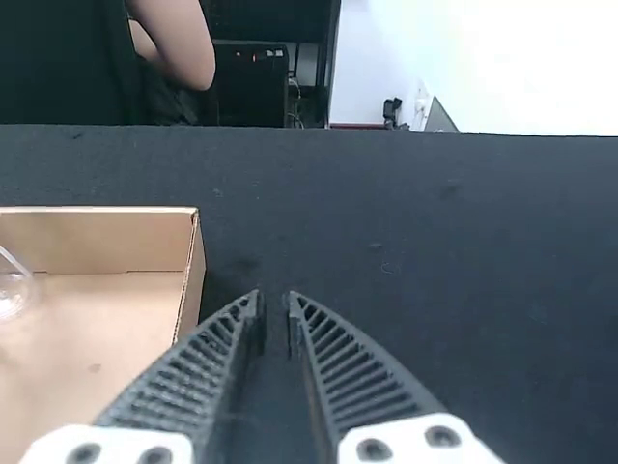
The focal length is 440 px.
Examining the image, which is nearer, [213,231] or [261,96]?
[213,231]

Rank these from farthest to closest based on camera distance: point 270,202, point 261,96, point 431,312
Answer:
point 261,96 > point 270,202 > point 431,312

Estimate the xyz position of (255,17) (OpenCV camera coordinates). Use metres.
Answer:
(-0.147, -0.634, 1.340)

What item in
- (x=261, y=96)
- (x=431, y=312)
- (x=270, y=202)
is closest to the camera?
(x=431, y=312)

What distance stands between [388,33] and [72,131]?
1.139 m

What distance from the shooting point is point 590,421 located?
233 millimetres

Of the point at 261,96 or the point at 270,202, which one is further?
the point at 261,96

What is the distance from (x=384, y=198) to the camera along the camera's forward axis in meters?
0.360

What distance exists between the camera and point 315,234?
0.330 m

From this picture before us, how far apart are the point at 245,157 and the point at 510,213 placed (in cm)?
23.0

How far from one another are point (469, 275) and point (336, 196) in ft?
0.396

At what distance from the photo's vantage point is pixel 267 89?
49.60 inches

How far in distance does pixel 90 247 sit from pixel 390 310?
203mm

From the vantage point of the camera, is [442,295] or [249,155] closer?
[442,295]

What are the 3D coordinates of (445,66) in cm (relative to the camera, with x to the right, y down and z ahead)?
(37.6, -42.3, 116.4)

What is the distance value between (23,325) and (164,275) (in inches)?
3.65

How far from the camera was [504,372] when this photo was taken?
0.251 metres

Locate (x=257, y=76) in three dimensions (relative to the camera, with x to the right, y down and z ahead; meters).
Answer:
(-0.130, -0.418, 1.228)

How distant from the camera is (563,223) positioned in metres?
0.340

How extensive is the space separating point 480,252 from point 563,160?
15.8 cm

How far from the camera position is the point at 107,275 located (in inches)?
12.38

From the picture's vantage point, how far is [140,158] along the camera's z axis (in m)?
0.402

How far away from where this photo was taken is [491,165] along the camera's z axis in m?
0.394
